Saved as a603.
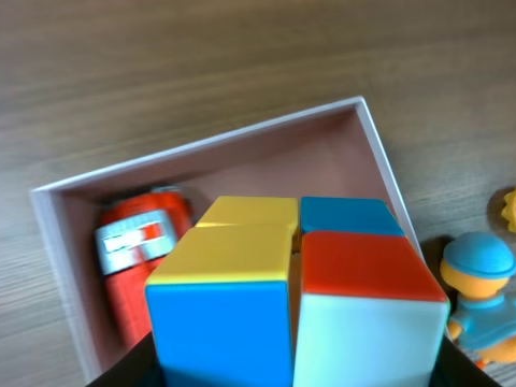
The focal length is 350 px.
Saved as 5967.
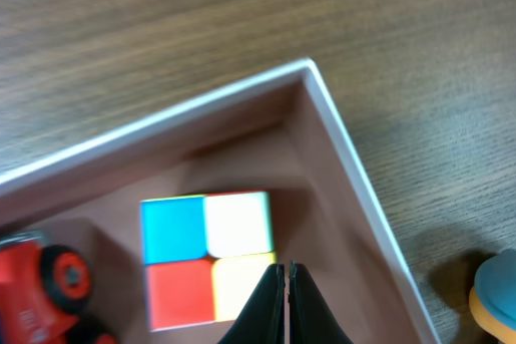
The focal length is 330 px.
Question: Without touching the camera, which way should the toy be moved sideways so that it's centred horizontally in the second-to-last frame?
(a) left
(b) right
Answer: a

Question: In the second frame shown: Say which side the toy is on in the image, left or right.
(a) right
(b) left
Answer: b

